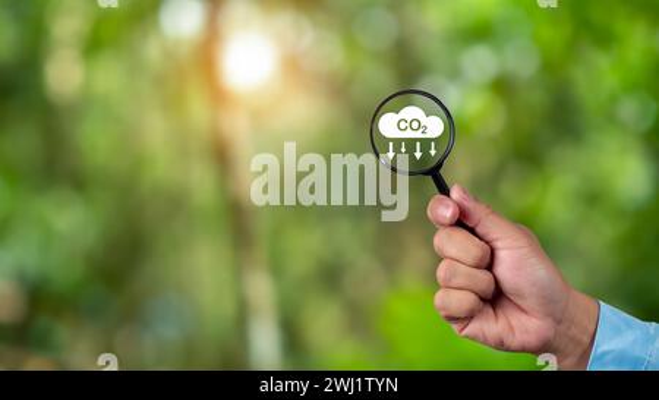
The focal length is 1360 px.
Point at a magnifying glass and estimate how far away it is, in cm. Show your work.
Pixel: (415, 135)
Edge pixels: (390, 95), (467, 227)
Apparent span = √((467 − 390)² + (227 − 95)²) = 153 px
True span ≈ 9.6 cm
Depth = focal length × true span ÷ apparent span = 1360 × 9.6 ÷ 153 = 85.3 cm
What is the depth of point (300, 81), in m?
1.080
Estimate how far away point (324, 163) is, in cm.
91.2
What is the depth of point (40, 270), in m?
1.110
